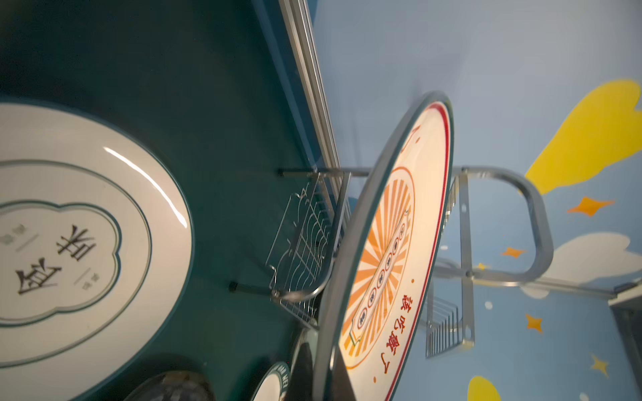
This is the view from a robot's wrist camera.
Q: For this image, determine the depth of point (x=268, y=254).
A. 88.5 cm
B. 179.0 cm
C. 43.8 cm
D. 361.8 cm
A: C.
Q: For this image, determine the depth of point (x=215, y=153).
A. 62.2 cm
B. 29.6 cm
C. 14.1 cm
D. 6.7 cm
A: B.
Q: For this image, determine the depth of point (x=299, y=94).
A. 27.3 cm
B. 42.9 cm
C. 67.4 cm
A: B.
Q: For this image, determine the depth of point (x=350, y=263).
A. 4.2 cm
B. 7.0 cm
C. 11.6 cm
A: B.
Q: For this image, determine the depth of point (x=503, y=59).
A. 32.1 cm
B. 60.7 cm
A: A.
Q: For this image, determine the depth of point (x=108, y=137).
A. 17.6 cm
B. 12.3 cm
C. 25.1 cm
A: A.
